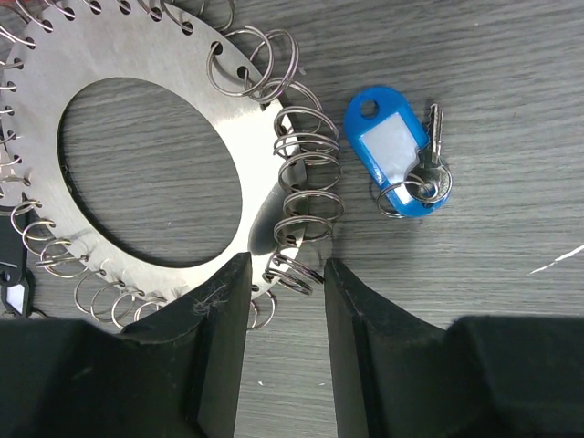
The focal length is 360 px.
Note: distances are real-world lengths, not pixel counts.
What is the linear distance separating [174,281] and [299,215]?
0.078m

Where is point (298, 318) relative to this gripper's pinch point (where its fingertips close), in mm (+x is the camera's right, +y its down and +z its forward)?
(5, 30, 20)

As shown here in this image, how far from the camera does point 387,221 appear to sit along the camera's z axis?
0.439ft

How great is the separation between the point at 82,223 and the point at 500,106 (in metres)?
0.182

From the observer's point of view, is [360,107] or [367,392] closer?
[367,392]

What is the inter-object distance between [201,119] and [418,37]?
7.8 centimetres

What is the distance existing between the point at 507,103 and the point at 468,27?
0.99 inches

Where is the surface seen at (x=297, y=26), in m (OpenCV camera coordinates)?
(0.002, -0.060, 0.110)

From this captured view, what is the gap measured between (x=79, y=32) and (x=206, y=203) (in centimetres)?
7.7

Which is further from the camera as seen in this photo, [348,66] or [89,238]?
[89,238]

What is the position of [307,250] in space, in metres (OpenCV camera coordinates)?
(0.007, 0.012, 0.149)

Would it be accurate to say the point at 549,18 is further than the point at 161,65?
No

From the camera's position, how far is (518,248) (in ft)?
0.413

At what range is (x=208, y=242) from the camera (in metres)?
0.161

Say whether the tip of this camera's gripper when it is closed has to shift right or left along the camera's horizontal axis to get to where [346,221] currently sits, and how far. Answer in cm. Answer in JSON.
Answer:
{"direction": "right", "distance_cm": 2.3}

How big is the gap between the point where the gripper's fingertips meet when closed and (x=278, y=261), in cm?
0.6

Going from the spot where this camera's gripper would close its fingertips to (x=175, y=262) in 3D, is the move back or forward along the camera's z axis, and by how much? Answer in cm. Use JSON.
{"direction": "forward", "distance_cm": 2.3}

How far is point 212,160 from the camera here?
5.52 inches

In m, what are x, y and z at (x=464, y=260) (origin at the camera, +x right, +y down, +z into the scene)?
(0.064, 0.015, 0.134)

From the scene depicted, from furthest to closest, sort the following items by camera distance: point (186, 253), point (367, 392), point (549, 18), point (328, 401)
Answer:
point (328, 401) > point (186, 253) > point (549, 18) > point (367, 392)

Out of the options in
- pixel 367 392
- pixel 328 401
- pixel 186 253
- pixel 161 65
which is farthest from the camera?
pixel 328 401

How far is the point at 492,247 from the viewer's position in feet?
0.421

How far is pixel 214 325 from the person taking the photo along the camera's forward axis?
0.079 meters

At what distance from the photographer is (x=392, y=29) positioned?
0.104 metres

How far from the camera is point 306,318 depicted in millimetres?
168

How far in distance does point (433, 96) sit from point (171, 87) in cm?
9.1

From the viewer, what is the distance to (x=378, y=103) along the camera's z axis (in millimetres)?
112
